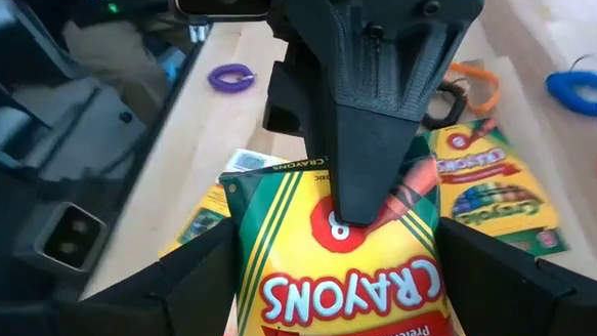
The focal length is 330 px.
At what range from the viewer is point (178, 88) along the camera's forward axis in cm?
41.3

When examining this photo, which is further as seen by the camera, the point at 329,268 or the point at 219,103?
the point at 219,103

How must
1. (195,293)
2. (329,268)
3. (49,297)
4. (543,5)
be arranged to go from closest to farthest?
(195,293), (329,268), (49,297), (543,5)

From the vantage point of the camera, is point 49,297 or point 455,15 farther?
point 49,297

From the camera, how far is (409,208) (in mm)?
96

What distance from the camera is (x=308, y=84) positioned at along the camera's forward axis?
0.137 metres

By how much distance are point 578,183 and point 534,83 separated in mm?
109

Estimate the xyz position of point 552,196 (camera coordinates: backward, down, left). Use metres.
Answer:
(-0.221, 0.020, -0.177)

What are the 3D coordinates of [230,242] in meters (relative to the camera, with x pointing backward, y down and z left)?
(-0.090, 0.020, 0.018)

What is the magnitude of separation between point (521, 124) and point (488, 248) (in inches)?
9.29

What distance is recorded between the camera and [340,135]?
3.48 inches

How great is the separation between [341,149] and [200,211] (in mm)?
211

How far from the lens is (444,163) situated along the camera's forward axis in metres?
0.246

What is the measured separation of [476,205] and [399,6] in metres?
0.173

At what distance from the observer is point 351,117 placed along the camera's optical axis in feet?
0.291

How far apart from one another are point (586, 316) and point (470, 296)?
32 mm

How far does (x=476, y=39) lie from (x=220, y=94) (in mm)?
285

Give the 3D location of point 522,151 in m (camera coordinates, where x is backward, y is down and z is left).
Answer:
(-0.248, -0.013, -0.174)

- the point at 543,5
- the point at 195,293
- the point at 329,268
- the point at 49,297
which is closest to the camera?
the point at 195,293

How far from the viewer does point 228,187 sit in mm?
105

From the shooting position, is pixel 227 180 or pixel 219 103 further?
pixel 219 103

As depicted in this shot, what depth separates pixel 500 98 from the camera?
0.933 feet

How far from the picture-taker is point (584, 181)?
22.1cm
